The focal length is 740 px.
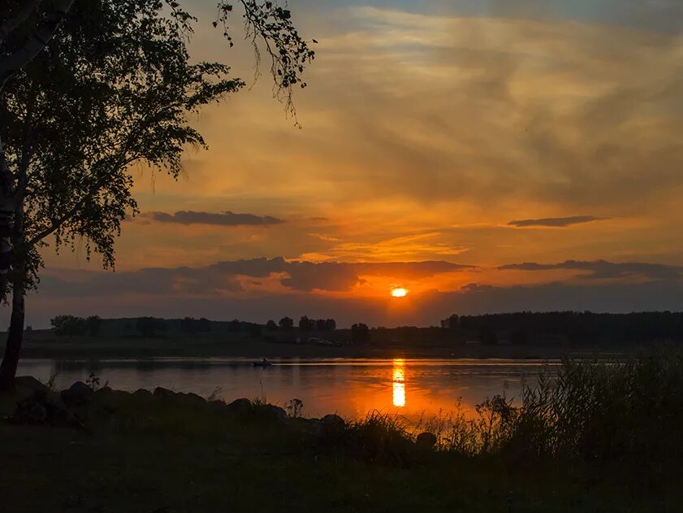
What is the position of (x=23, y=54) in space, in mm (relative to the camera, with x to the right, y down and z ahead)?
(-4635, -2946, 10927)

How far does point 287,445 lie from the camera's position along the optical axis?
13907 mm

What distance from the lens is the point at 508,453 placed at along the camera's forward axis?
546 inches

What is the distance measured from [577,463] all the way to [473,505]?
4554mm

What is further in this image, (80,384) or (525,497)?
(80,384)

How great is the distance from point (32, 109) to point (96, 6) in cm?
385

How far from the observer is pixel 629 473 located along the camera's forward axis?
42.6 feet

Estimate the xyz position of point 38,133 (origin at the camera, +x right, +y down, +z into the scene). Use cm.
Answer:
(-713, -289, 1764)

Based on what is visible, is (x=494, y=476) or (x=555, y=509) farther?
(x=494, y=476)

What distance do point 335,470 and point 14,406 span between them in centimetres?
1052

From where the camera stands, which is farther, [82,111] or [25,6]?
[82,111]

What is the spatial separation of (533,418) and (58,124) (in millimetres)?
12587

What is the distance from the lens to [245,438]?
14853 mm

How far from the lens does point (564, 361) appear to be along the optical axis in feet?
50.7

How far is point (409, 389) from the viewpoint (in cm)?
4618

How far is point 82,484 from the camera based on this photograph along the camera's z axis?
10.2 meters

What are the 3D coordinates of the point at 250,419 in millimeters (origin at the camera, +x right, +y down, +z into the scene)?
(-2163, 3891, 17627)

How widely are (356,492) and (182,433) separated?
5793 millimetres

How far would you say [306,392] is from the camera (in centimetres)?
4393

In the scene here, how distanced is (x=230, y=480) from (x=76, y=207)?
11.4 meters

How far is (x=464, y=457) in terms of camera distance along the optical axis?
13.6m

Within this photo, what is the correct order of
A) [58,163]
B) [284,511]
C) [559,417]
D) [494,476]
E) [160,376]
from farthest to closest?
[160,376], [58,163], [559,417], [494,476], [284,511]

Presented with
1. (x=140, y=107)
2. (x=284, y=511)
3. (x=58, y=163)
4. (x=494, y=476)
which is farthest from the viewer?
(x=140, y=107)
